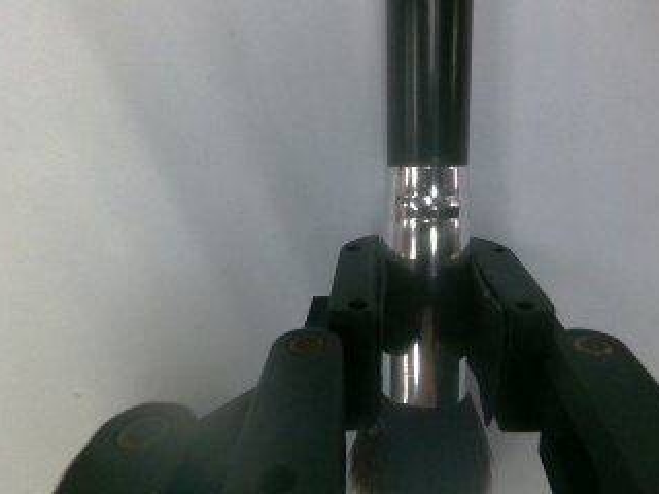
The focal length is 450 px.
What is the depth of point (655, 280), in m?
0.11
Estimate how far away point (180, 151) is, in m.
0.10
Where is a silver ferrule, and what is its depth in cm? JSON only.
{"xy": [427, 233], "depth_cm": 8.0}
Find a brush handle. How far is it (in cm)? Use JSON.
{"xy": [427, 23], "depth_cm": 7.5}
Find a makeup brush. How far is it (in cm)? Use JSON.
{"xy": [421, 453], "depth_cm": 8.1}
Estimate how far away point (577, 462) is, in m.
0.06
